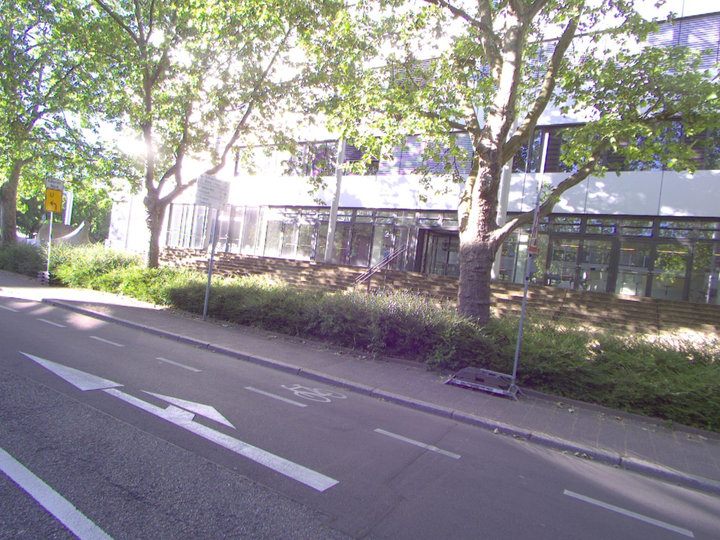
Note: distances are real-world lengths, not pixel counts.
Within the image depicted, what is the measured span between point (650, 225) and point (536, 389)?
18.6 meters

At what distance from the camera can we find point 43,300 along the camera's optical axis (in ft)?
38.0

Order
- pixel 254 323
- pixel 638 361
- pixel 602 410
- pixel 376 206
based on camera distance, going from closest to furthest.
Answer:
pixel 602 410 < pixel 638 361 < pixel 254 323 < pixel 376 206

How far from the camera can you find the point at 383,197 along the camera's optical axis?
23635mm

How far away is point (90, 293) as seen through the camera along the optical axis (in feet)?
45.4

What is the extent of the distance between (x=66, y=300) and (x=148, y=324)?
3819mm

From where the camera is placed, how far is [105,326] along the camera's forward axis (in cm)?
941

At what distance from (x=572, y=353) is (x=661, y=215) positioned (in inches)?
534

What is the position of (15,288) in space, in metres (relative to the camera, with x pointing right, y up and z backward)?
(-10.63, -0.55, -13.19)

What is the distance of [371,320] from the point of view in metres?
9.07

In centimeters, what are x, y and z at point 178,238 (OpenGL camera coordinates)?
(-1313, 219, -3167)

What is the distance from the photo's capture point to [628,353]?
7878 mm

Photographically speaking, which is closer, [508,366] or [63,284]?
[508,366]

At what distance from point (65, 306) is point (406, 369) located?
8.94 metres

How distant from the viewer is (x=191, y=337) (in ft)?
29.5

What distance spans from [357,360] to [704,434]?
5.37 m

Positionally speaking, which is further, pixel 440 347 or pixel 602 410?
pixel 440 347

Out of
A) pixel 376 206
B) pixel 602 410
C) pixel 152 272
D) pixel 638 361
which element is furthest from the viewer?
pixel 376 206

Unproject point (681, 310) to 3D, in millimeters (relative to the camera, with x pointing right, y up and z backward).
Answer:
(9505, -1172, -13632)

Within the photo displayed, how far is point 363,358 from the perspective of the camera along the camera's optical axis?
29.2 feet

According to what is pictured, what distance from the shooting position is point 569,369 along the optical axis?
7385 mm

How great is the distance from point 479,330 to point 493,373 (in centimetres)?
102

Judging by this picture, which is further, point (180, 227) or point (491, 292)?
point (180, 227)
